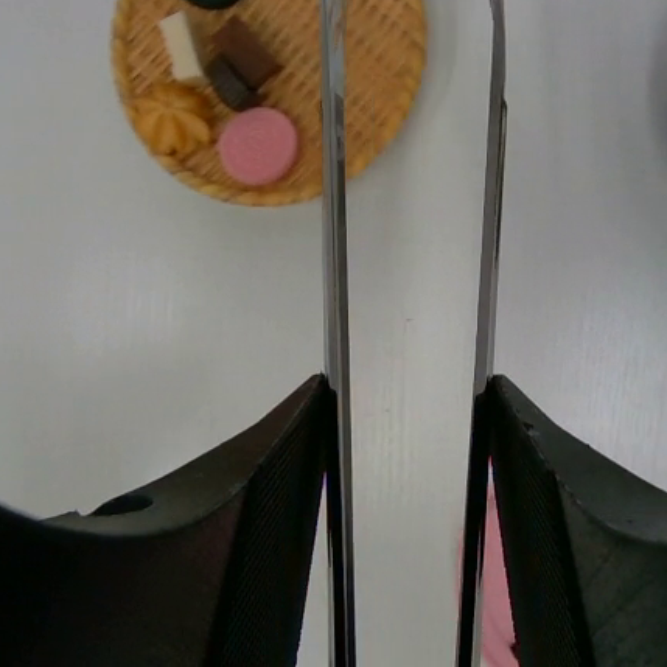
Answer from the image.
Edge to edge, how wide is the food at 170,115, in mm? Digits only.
41
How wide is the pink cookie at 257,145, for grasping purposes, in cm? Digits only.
4.4
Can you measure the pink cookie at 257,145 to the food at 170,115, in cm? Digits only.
4.9
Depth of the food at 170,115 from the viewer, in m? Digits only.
0.327
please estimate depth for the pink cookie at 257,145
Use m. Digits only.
0.331
